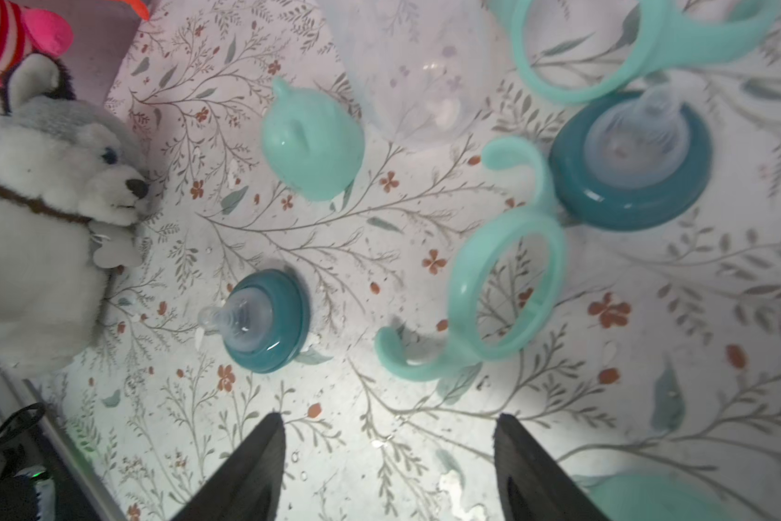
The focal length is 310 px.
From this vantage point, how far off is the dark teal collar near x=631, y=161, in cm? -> Around 14.2 centimetres.
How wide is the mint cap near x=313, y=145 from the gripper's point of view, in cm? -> Around 6.9 centimetres.
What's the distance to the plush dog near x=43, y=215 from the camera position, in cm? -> Around 25.9 centimetres.
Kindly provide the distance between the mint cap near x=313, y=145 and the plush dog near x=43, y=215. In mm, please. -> Around 250 millimetres.
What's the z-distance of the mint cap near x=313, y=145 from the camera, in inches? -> Around 7.7 inches.
